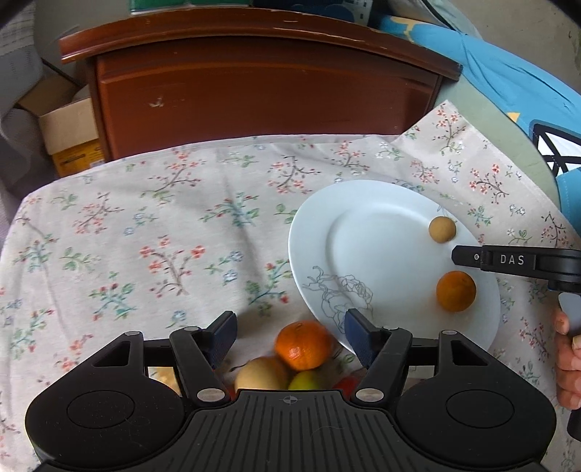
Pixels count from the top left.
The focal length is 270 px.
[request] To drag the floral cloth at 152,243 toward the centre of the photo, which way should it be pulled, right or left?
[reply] right
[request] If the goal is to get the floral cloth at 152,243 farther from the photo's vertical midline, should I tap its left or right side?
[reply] right
